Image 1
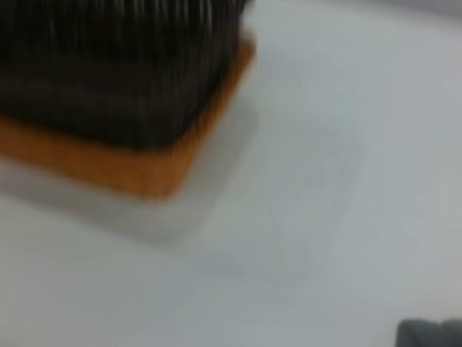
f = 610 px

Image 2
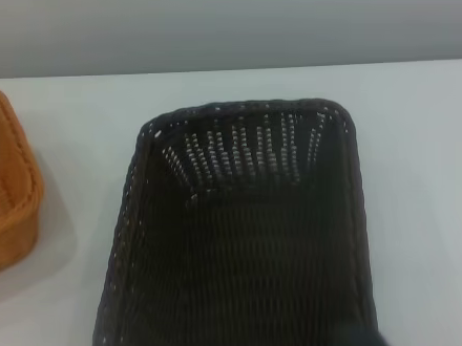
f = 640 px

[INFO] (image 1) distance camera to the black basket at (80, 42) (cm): 64.8
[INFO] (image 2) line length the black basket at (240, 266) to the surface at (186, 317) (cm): 6.5
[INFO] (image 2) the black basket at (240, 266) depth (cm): 55.2
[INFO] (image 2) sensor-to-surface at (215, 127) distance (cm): 58.2
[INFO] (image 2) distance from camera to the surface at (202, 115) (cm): 57.3
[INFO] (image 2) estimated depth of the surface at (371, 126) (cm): 66.6
